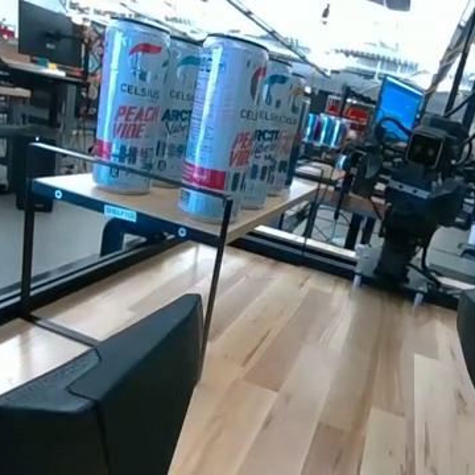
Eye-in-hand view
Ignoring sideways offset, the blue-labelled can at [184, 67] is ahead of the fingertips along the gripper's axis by 368mm.
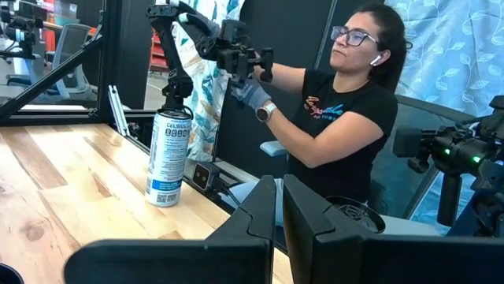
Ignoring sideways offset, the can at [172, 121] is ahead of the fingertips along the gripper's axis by 283mm.
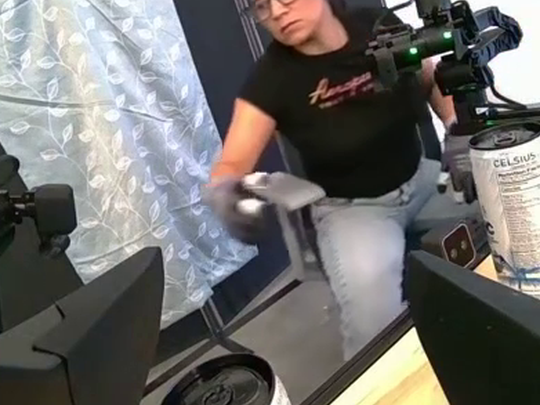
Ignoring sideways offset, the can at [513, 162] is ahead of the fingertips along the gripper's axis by 225mm.
